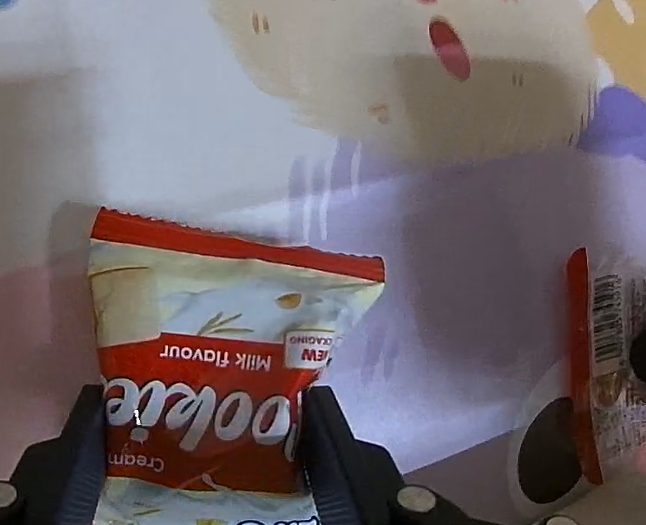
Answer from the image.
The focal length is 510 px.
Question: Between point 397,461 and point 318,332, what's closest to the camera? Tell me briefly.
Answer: Point 318,332.

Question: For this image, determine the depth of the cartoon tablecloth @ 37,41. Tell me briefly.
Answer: Its depth is about 5.2 inches.

